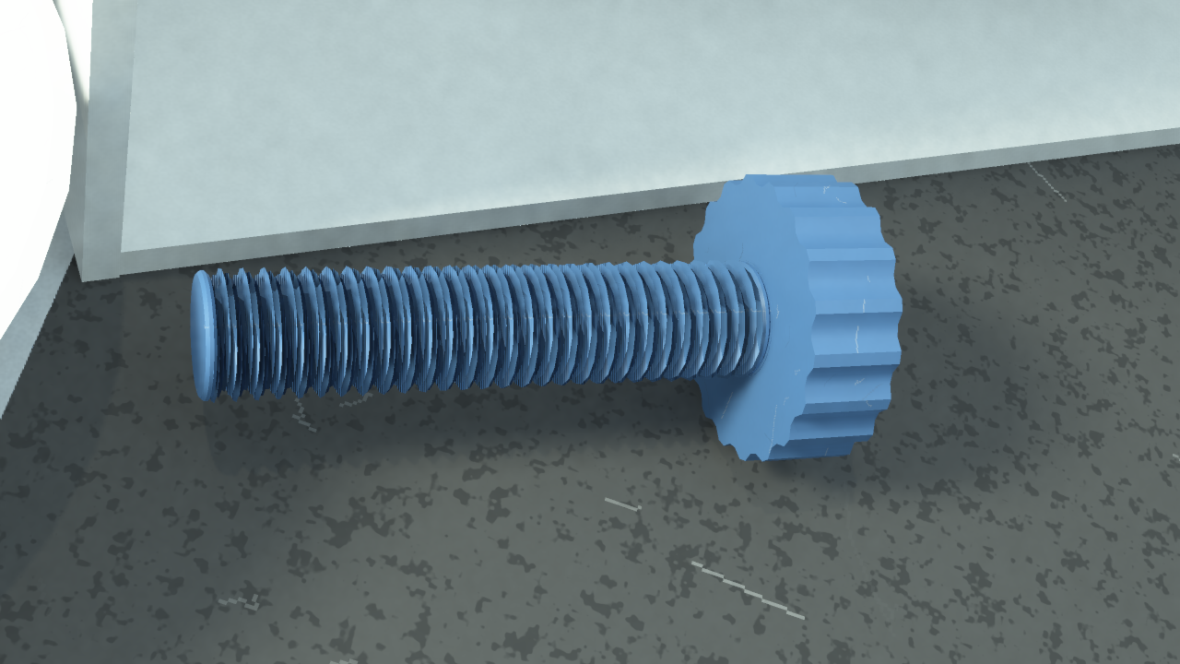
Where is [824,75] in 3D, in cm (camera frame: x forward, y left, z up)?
(33.3, -5.0, 5.5)

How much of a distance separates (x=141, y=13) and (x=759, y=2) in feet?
0.433

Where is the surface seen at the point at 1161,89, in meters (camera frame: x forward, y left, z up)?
(0.364, -0.133, 0.056)

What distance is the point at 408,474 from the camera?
253 mm

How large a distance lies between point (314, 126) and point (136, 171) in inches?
1.33

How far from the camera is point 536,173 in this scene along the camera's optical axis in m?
0.292

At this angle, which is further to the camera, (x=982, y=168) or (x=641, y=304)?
(x=982, y=168)

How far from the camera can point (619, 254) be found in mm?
295

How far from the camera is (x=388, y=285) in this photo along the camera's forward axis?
0.236m

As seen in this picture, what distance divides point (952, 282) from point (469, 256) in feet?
0.329

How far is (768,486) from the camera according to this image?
0.272 meters

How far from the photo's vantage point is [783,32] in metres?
0.338

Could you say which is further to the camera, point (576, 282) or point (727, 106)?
point (727, 106)

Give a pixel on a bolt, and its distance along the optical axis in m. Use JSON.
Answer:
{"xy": [733, 321], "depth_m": 0.252}

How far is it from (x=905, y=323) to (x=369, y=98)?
11.2 cm

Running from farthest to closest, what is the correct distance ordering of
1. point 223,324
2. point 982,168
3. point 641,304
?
point 982,168 → point 641,304 → point 223,324

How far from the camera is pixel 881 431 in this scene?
286 mm

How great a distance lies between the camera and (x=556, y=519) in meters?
0.256
